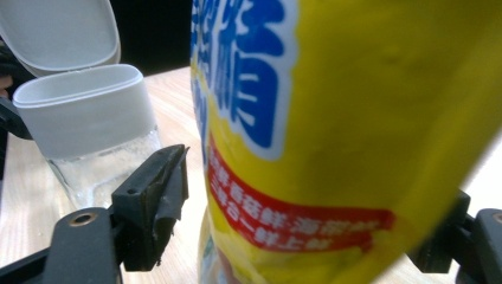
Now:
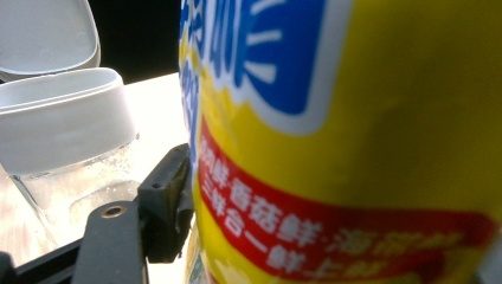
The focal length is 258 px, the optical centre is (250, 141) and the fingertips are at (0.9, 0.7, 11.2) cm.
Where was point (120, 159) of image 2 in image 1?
[140, 147]
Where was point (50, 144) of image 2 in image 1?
[79, 134]
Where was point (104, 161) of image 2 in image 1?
[127, 149]
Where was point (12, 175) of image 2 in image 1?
[48, 159]
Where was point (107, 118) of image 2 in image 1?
[129, 111]
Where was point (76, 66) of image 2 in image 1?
[99, 63]
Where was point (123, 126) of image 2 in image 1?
[143, 118]
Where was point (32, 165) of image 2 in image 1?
[65, 151]
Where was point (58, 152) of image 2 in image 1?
[86, 140]
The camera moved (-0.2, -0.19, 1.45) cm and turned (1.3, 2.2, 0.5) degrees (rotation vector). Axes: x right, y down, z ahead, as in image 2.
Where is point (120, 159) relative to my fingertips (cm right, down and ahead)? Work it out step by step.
Same point in image 1: (140, 147)
Lens distortion: small
Without the rotation = (140, 147) rotated by (-1.3, -2.2, -0.5) degrees = (128, 154)
Parallax in x = 128 - 120 = 8 px, too small to triangulate
Depth ≈ 16.4 cm
Right of the camera = (x - centre x) · depth / focal length = (120 - 250) · 16.4 / 258 = -8.3 cm
Down from the camera = (y - centre y) · depth / focal length = (159 - 141) · 16.4 / 258 = 1.1 cm
From the fingertips = (right, down, depth) - fingertips = (-8.3, 1.1, 16.4) - (0.9, 0.7, 11.2) = (-9.2, 0.4, 5.2) cm
Between the fingers? no
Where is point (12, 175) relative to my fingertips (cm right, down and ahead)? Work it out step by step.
Same point in image 1: (48, 159)
Lens distortion: small
Without the rotation = (48, 159) rotated by (-1.3, -2.2, -0.5) degrees = (31, 167)
Parallax in x = 31 - 12 = 19 px
Pixels from centre = 31 - 250 = -219 px
Depth = (focal length · move right - pixels from centre · move ahead) / parallax = (258 · (-0.2) - (-219) · 1.45) / 19 = (-51.6 - (-317.55)) / 19 = 265.95 / 19 = 14.0 cm
Right of the camera = (x - centre x) · depth / focal length = (12 - 250) · 14.0 / 258 = -12.9 cm
Down from the camera = (y - centre y) · depth / focal length = (175 - 141) · 14.0 / 258 = 1.8 cm
From the fingertips = (right, down, depth) - fingertips = (-12.9, 1.8, 14.0) - (0.9, 0.7, 11.2) = (-13.8, 1.1, 2.8) cm
Between the fingers? no
